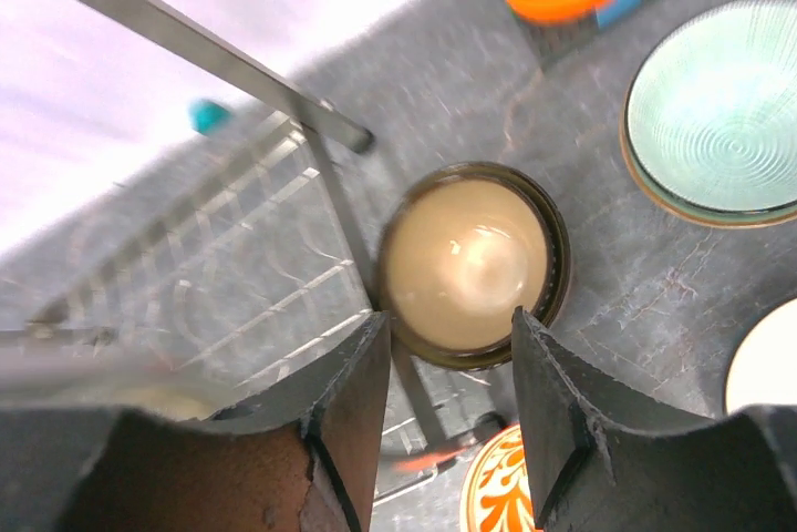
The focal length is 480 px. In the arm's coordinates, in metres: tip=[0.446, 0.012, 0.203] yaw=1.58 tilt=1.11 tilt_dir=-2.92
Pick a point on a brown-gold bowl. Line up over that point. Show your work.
Brown-gold bowl: pixel (476, 359)
Spot straight below the gripper: (567, 338)
Error right in the image ≈ -0.041 m
Error up in the image ≈ -0.013 m
Image right, in the arm's axes = (cos(yaw), sin(yaw)) = (cos(1.58), sin(1.58)) = (-0.009, 1.000)
Image up, in the arm's axes = (-sin(yaw), cos(yaw)) = (-1.000, -0.009)
Move = error right × image right + error up × image up = -0.041 × (-0.009, 1.000) + (-0.013) × (-1.000, -0.009) = (0.013, -0.041) m
Target = tip + move = (0.446, 0.012) + (0.013, -0.041) = (0.459, -0.029) m
Distance to move = √(0.013² + (-0.041)²) = 0.043 m
Lined up before moving (within 0.02 m)? 0.043 ≥ 0.02, so no
